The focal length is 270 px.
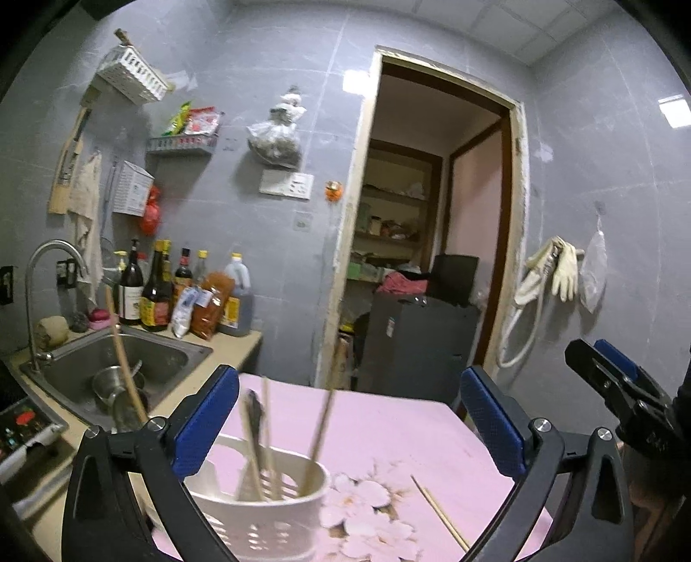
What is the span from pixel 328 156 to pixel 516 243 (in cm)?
82.9

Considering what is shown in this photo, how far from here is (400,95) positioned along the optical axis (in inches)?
63.26

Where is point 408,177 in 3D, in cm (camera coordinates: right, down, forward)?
(54.9, -101.2, 216.6)

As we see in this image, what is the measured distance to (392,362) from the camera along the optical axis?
1.32 m

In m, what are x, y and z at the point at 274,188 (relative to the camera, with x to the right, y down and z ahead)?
(-0.240, -0.340, 0.809)

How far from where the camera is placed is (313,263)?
865mm

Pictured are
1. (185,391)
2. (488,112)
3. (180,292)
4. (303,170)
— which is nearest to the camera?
(185,391)

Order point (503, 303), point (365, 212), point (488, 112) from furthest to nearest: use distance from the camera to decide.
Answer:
point (365, 212) → point (488, 112) → point (503, 303)

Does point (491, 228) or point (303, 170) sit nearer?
point (303, 170)

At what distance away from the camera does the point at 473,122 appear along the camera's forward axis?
5.007ft

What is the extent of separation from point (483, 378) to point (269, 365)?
2.920 feet

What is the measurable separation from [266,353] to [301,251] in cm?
37.3

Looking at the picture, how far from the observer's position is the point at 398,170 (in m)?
2.15

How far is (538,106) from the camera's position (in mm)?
833

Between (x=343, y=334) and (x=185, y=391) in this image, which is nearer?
(x=185, y=391)

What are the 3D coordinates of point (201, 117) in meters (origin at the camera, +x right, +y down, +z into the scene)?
(-0.519, -0.619, 0.685)

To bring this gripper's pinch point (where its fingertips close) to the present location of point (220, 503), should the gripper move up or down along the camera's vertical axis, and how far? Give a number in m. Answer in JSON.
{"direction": "down", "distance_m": 0.104}

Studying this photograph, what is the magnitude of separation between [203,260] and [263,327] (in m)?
0.31

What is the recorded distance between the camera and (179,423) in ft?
0.21

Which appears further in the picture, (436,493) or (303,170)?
(303,170)

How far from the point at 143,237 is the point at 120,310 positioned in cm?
28.7

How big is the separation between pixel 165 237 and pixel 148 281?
0.815ft

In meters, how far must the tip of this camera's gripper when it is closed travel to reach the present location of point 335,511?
0.25

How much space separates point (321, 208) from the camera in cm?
84.4

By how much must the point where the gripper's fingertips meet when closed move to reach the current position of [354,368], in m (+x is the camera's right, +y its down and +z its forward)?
(0.057, 0.532, 1.773)

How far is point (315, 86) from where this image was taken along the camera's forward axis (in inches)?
30.44

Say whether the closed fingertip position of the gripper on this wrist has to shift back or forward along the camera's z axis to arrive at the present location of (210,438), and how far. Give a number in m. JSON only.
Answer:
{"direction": "back", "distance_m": 0.054}
